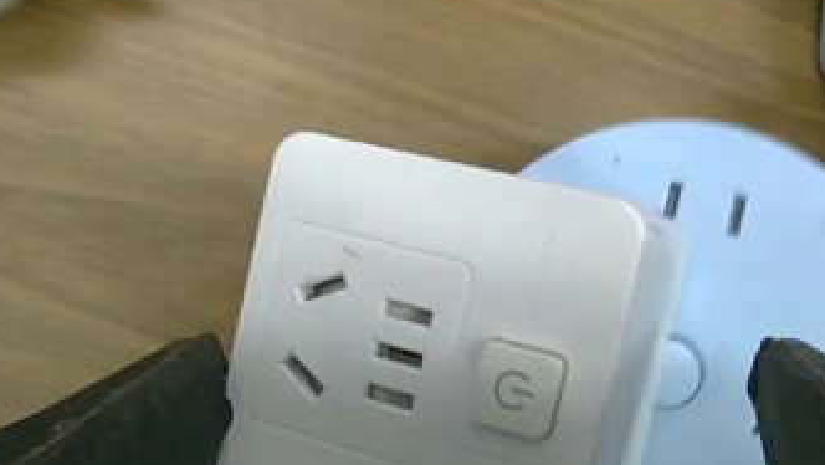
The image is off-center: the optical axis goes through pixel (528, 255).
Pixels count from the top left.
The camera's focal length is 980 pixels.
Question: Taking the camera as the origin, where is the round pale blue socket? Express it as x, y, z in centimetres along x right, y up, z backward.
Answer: (4.9, -0.1, -18.2)

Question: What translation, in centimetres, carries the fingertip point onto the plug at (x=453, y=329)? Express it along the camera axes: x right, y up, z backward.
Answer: (-0.5, 0.6, 1.2)

